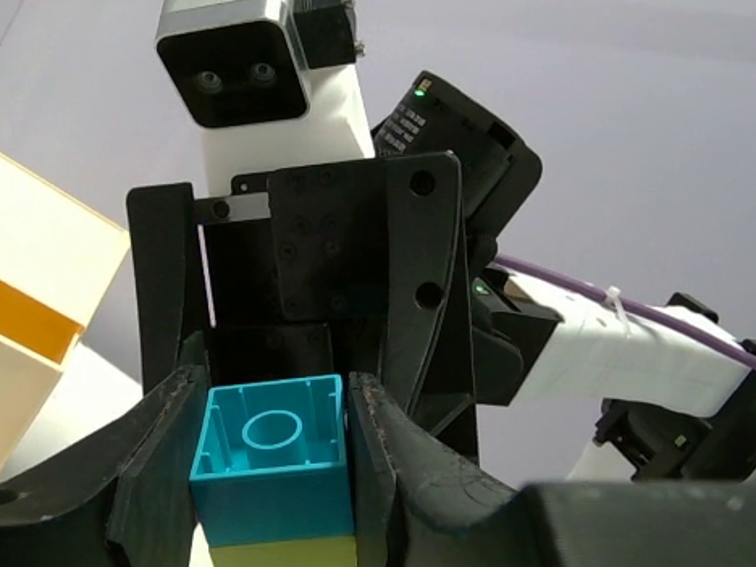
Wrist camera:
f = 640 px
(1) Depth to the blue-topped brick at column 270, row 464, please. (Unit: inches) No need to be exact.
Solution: 5 in.
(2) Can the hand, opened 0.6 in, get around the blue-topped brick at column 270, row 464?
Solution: No.
